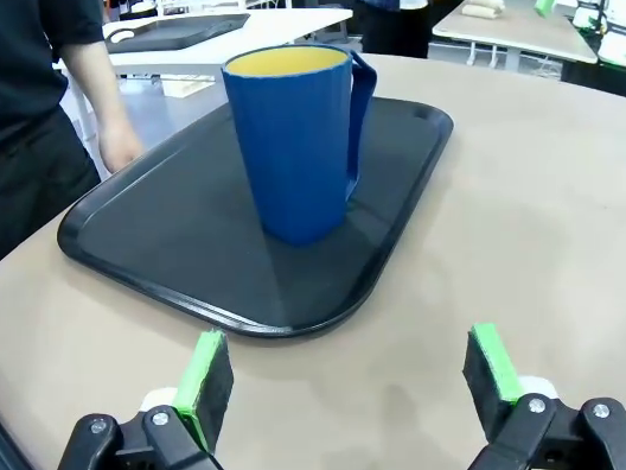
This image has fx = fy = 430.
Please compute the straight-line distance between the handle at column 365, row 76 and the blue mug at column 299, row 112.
They're about 0.079 m apart.

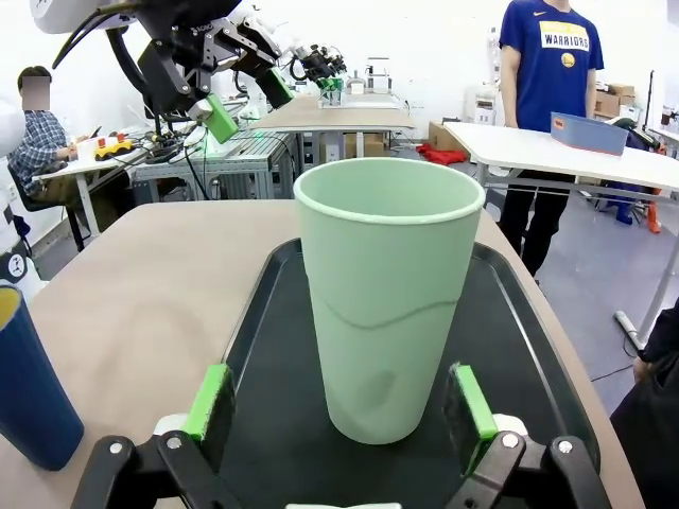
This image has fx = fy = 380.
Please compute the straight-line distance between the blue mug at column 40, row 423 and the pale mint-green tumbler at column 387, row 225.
They're about 0.243 m apart.

